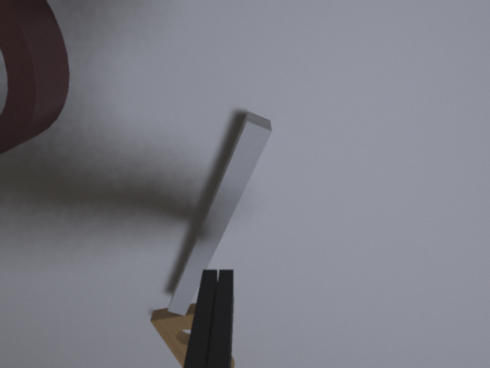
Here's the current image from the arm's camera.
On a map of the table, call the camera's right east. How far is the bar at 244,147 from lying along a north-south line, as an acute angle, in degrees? 19°
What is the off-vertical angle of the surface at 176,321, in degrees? 89°
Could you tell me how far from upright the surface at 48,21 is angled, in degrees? 0°
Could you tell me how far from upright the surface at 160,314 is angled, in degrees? 0°
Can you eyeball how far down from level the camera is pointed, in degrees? 61°
